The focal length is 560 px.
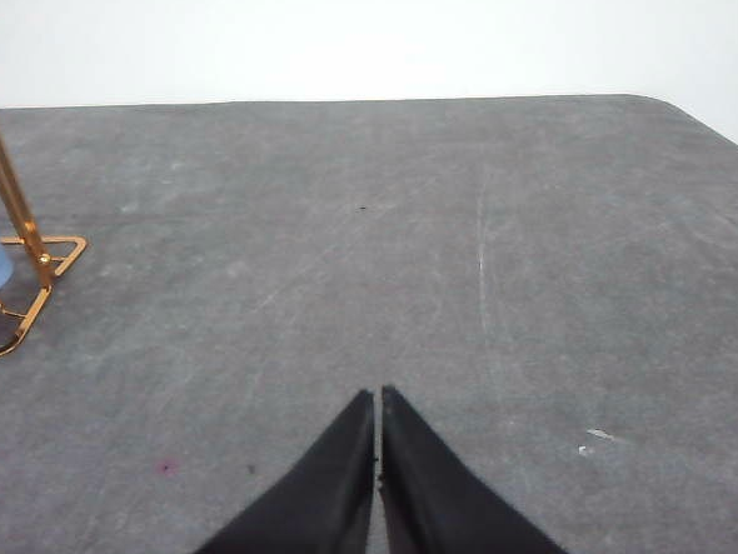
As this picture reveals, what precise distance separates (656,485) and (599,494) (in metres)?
0.025

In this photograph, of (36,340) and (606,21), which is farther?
(606,21)

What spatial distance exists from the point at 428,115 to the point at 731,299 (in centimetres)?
38.6

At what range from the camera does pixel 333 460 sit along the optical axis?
0.300 ft

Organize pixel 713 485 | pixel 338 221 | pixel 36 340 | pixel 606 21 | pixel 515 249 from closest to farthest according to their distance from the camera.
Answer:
pixel 713 485
pixel 36 340
pixel 515 249
pixel 338 221
pixel 606 21

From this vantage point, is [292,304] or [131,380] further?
[292,304]

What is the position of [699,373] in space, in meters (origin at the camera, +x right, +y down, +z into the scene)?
(0.170, 0.050, 0.291)

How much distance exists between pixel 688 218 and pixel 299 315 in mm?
305

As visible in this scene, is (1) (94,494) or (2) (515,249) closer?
(1) (94,494)

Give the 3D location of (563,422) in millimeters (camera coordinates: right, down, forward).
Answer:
(91, 68, 265)

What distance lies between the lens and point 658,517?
0.738 feet

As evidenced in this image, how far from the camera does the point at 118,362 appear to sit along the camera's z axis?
30.3cm

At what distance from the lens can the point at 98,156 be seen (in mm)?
541

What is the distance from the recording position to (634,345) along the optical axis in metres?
0.309

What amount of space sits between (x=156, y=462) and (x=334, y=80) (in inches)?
20.71

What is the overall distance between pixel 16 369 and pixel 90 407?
0.183 feet

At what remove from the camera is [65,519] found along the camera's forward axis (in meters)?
0.228

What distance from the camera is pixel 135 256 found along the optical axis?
0.391 m

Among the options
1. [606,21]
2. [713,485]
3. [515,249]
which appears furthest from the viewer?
[606,21]

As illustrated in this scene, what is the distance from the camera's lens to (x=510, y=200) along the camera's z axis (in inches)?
18.03

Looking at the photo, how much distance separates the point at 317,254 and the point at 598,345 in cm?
18.9

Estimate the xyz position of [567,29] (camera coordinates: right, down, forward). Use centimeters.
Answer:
(22.5, -28.1, 64.0)

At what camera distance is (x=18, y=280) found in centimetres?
36.9
